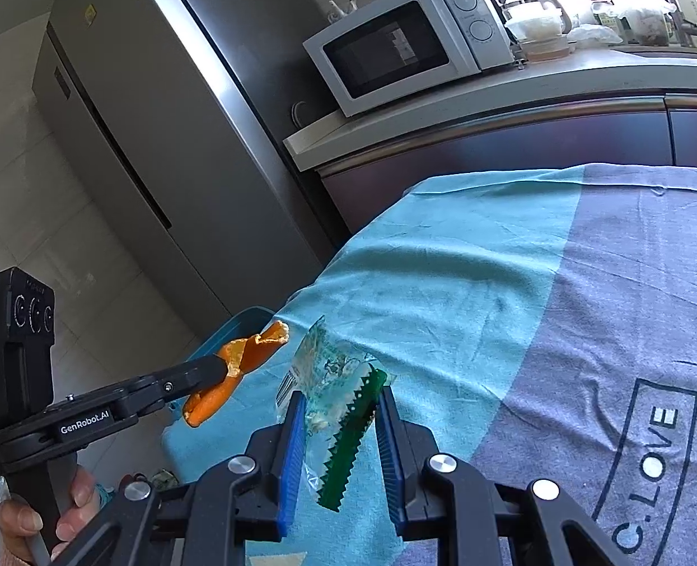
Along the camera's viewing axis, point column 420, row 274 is 282 millimeters out.
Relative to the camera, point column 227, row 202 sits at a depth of 789 millimeters.
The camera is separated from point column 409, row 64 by 664 millimeters.
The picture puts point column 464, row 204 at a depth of 344 millimeters.
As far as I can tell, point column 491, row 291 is 226 millimeters from the camera.
